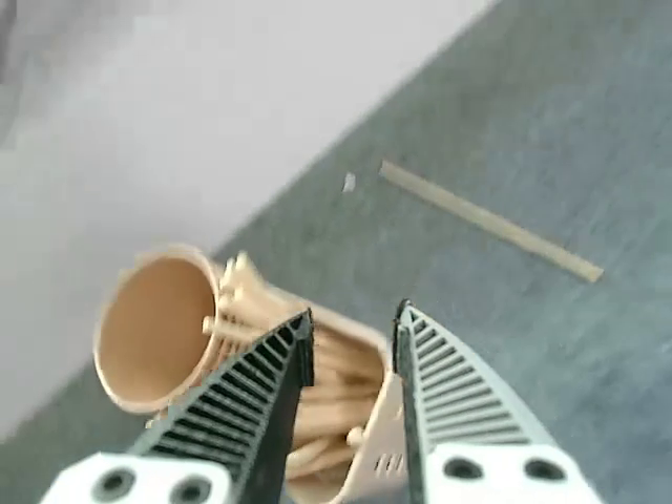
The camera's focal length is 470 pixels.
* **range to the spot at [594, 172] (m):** 0.347
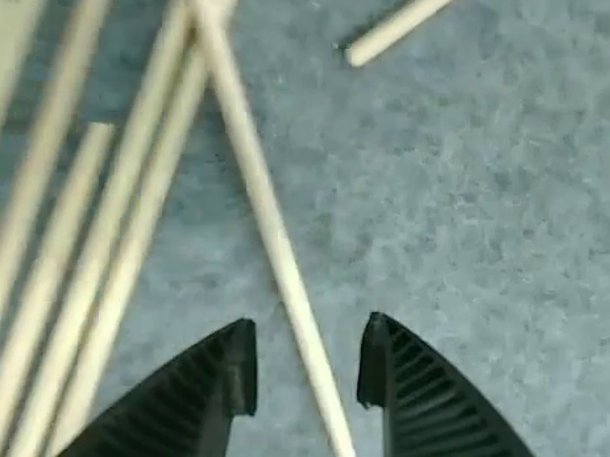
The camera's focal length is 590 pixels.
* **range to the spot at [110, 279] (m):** 0.145
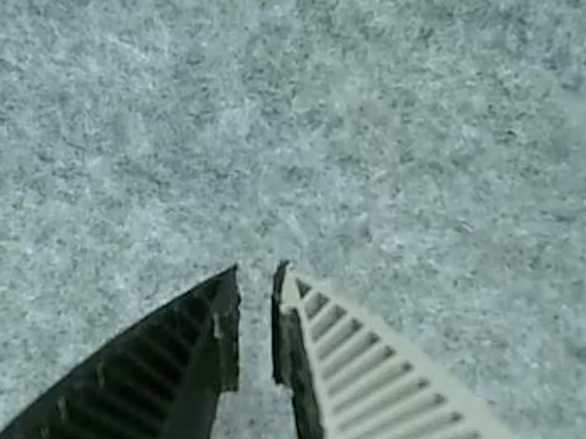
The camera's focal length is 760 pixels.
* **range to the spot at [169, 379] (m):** 0.107
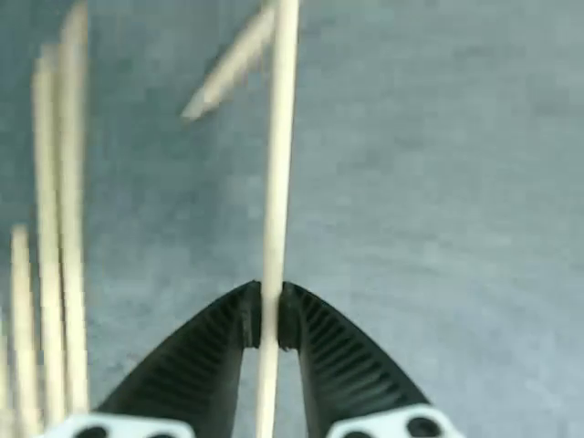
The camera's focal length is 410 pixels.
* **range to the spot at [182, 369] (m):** 0.090
